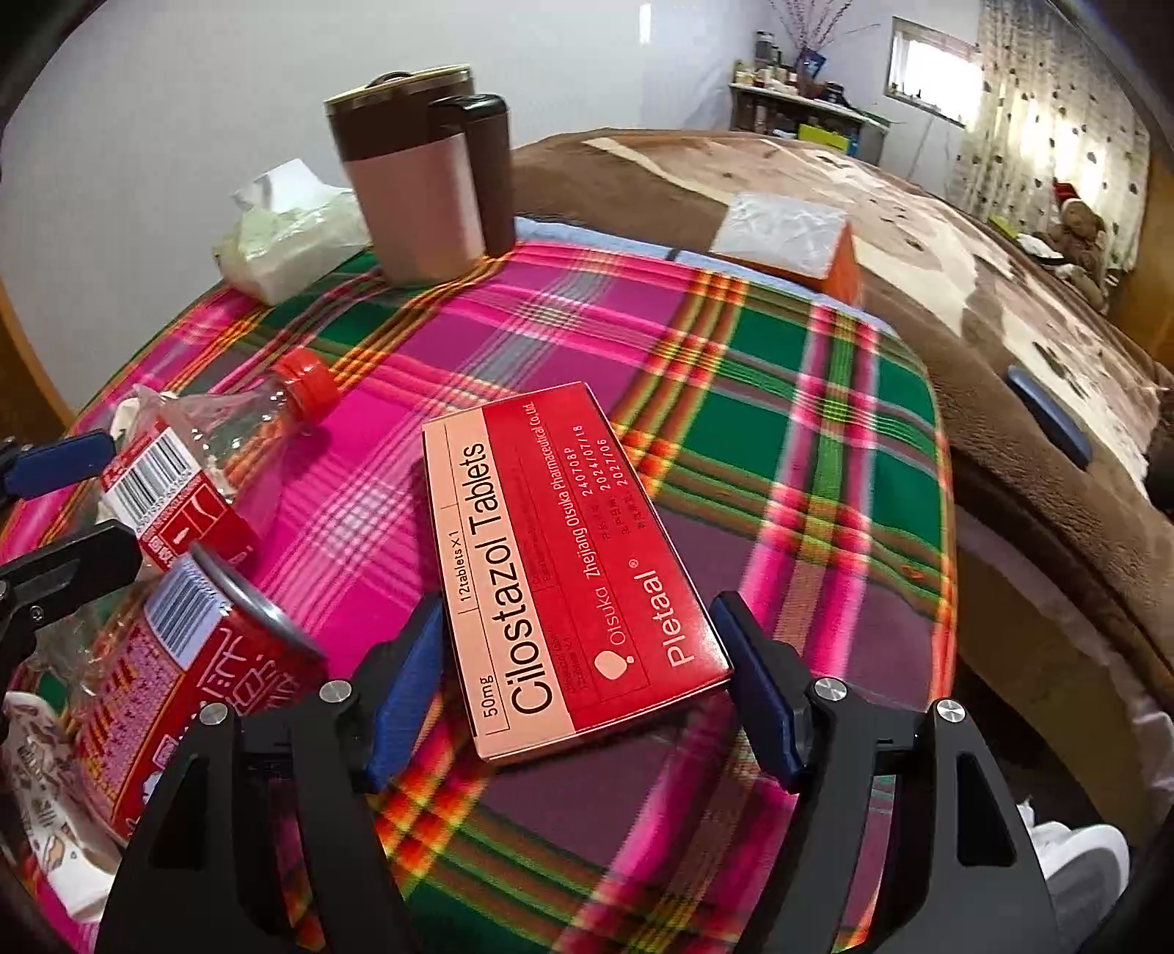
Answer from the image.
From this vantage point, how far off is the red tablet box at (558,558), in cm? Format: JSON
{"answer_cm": 11.1}
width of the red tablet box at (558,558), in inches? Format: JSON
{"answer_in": 2.3}
